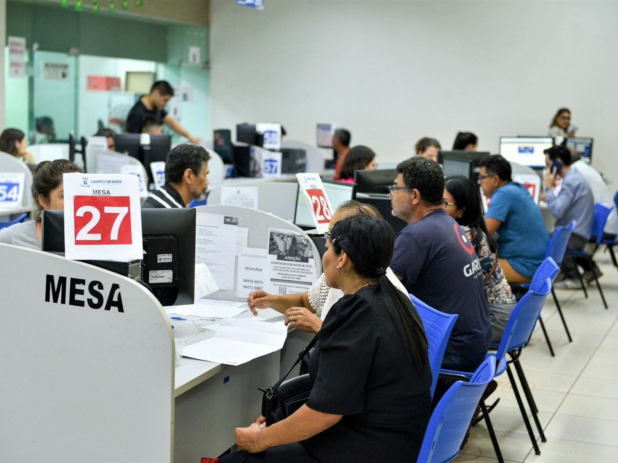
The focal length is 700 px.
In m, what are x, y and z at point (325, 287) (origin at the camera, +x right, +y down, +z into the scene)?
(0.06, 0.20, 2.54)

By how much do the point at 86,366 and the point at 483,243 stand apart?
2074 millimetres

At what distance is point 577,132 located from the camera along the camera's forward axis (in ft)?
29.6

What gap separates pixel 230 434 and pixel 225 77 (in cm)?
943

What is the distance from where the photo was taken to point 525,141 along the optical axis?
767cm

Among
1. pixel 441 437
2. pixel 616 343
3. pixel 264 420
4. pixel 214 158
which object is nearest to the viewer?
pixel 441 437

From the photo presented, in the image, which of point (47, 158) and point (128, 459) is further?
point (47, 158)

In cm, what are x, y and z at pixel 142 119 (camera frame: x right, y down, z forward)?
(-168, -113, 705)

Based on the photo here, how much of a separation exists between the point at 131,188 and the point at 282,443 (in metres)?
0.81

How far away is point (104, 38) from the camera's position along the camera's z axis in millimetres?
9076

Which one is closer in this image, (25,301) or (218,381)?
(25,301)

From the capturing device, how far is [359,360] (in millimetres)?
1640

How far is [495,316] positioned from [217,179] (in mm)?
3989

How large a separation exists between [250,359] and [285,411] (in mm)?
216

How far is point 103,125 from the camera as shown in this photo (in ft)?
29.9

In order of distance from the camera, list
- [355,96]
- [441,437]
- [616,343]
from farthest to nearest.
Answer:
[355,96]
[616,343]
[441,437]

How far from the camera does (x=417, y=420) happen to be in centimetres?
175

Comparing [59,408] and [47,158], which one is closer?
[59,408]

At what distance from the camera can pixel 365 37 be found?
1014cm

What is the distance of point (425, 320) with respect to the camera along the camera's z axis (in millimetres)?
2314

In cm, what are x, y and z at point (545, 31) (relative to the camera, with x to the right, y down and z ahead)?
(306, -259, 909)

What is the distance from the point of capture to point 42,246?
2.02m

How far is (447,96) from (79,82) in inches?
191
